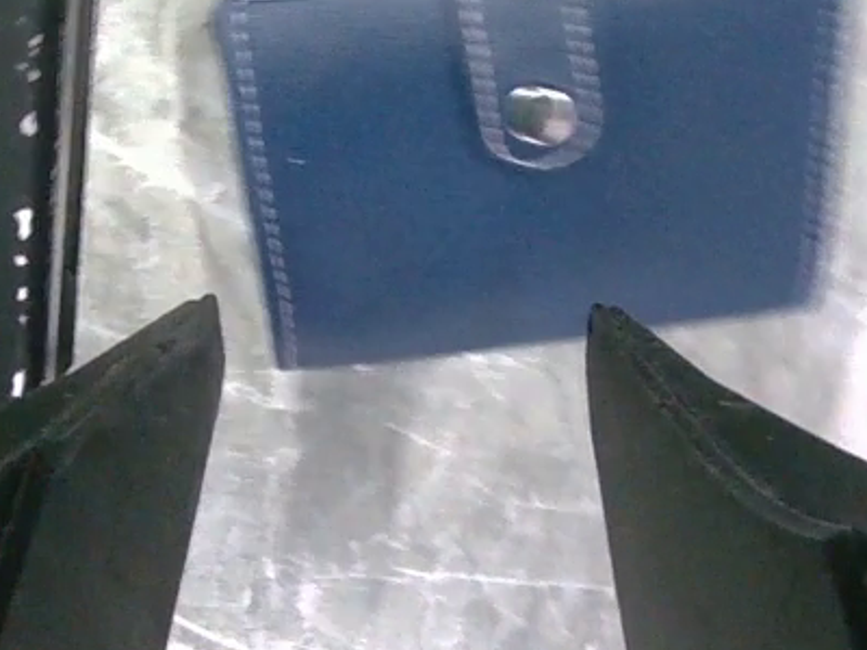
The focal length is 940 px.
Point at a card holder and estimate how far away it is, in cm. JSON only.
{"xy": [536, 111], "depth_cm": 15.7}
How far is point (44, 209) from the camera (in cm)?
18.8
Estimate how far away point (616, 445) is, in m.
0.126
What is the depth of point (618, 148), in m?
0.163
